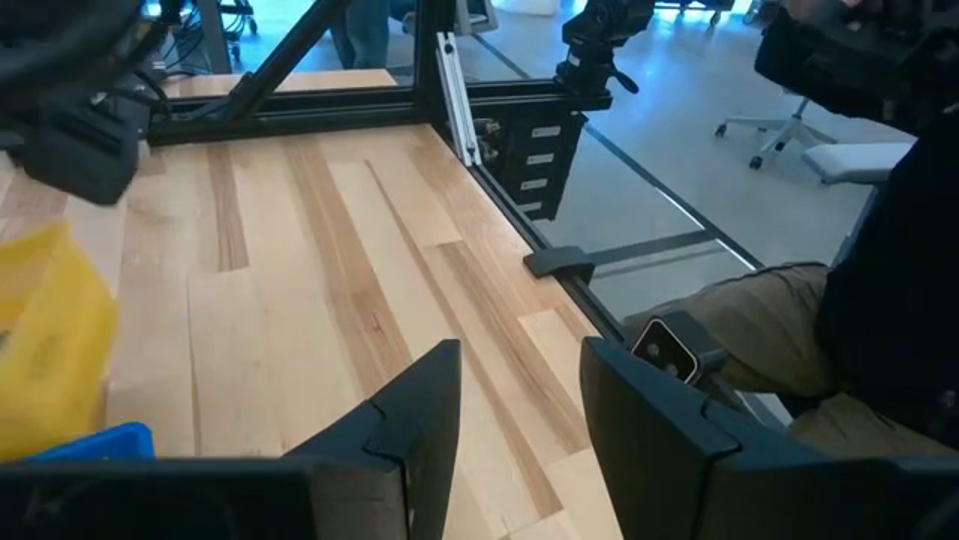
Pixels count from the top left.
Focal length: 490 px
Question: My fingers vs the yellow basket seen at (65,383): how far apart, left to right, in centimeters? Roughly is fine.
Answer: 20 cm to the left.

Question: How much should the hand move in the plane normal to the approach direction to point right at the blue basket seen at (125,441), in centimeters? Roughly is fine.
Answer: 17 cm to the left / 9 cm down.

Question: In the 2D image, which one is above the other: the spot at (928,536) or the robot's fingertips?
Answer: The robot's fingertips.

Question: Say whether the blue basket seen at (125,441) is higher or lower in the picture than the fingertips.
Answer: Lower.

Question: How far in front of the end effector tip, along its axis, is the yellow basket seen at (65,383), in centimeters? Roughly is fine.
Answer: Roughly 9 cm.

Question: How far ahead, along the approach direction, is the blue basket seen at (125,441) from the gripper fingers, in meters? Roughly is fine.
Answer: Roughly 0.08 m.

